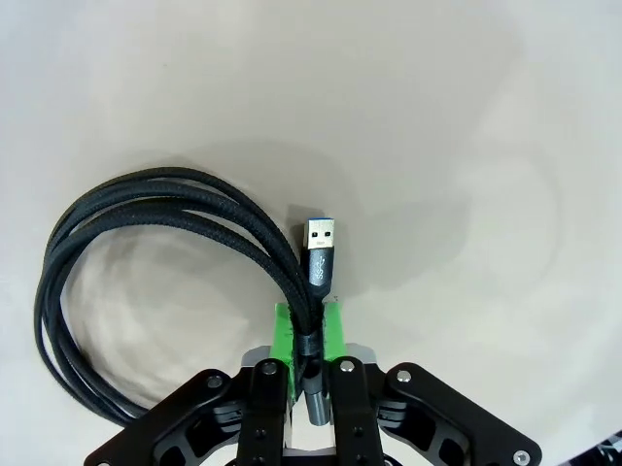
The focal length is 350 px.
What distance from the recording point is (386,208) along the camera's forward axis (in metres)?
0.150

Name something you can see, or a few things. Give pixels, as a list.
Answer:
- coiled black cable (147,263)

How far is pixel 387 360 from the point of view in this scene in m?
0.178

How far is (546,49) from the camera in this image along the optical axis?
0.130m

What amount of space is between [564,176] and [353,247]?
0.122 metres

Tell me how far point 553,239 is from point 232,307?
0.174m

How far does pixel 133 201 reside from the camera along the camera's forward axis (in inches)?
5.10

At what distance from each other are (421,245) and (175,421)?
0.124 metres

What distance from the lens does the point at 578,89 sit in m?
0.137

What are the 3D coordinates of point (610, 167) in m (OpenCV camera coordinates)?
(0.180, -0.043, 0.154)

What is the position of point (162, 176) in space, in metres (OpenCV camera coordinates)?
(-0.060, -0.025, 0.132)

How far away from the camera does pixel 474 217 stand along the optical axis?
15.5cm

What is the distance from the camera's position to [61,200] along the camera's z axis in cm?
13.3

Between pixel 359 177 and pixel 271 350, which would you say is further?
pixel 359 177

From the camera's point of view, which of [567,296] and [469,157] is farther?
[567,296]

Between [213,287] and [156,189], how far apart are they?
0.052 metres

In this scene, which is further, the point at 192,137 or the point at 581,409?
the point at 581,409

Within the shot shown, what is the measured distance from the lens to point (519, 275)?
0.556ft
